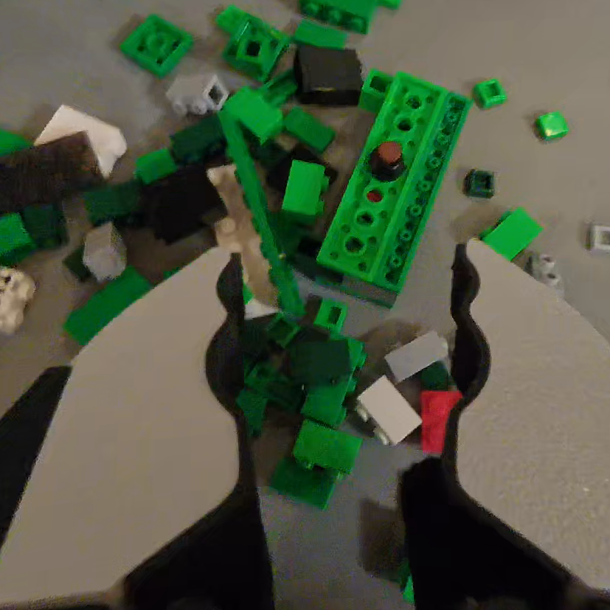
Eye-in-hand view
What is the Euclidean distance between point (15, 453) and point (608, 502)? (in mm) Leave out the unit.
75
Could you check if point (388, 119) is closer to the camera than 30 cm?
yep
